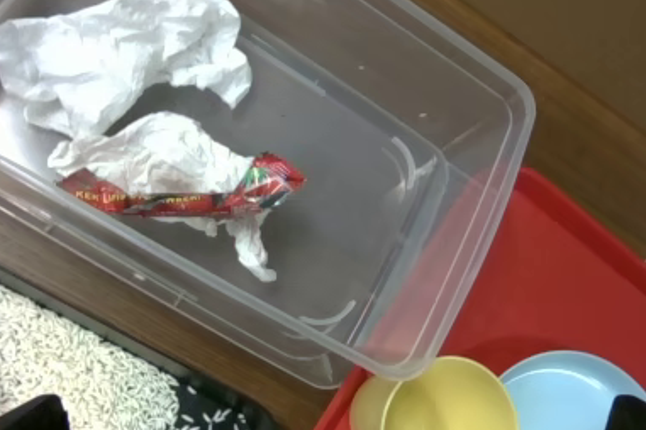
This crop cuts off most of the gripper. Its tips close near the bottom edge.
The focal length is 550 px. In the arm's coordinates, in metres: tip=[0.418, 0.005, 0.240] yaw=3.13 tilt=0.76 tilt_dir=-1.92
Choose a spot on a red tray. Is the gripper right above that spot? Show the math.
Red tray: pixel (568, 295)
Going straight down, the gripper lands at: (211, 387)
Gap right in the image ~ 0.259 m
Gap up in the image ~ 0.068 m
Image right, in the arm's axes = (cos(yaw), sin(yaw)) = (cos(3.13), sin(3.13)) = (-1.000, 0.012)
Image up, in the arm's axes = (-sin(yaw), cos(yaw)) = (-0.012, -1.000)
Move = gap right * image right + gap up * image up = 0.259 * (-1.000, 0.012) + 0.068 * (-0.012, -1.000) = (-0.260, -0.065) m
Goal = tip + move = (0.418, 0.005) + (-0.260, -0.065) = (0.158, -0.060) m
Distance to move = sqrt((-0.260)**2 + (-0.065)**2) = 0.268 m
Lined up (within 0.02 m)? 0.268 >= 0.02, so no
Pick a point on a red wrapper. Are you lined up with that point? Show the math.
Red wrapper: pixel (270, 180)
Going straight down, the gripper lands at: (211, 387)
Gap right in the image ~ 0.019 m
Gap up in the image ~ 0.110 m
Image right, in the arm's axes = (cos(yaw), sin(yaw)) = (cos(3.13), sin(3.13)) = (-1.000, 0.012)
Image up, in the arm's axes = (-sin(yaw), cos(yaw)) = (-0.012, -1.000)
Move = gap right * image right + gap up * image up = 0.019 * (-1.000, 0.012) + 0.110 * (-0.012, -1.000) = (-0.020, -0.110) m
Goal = tip + move = (0.418, 0.005) + (-0.020, -0.110) = (0.398, -0.105) m
Distance to move = sqrt((-0.020)**2 + (-0.110)**2) = 0.112 m
Lined up (within 0.02 m)? 0.112 >= 0.02, so no
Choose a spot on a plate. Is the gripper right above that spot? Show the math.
Plate: pixel (565, 383)
Going straight down, the gripper lands at: (211, 387)
Gap right in the image ~ 0.249 m
Gap up in the image ~ 0.003 m
Image right, in the arm's axes = (cos(yaw), sin(yaw)) = (cos(3.13), sin(3.13)) = (-1.000, 0.012)
Image up, in the arm's axes = (-sin(yaw), cos(yaw)) = (-0.012, -1.000)
Move = gap right * image right + gap up * image up = 0.249 * (-1.000, 0.012) + 0.003 * (-0.012, -1.000) = (-0.249, 0.000) m
Goal = tip + move = (0.418, 0.005) + (-0.249, 0.000) = (0.169, 0.005) m
Distance to move = sqrt((-0.249)**2 + 0.000**2) = 0.249 m
Lined up (within 0.02 m)? 0.249 >= 0.02, so no
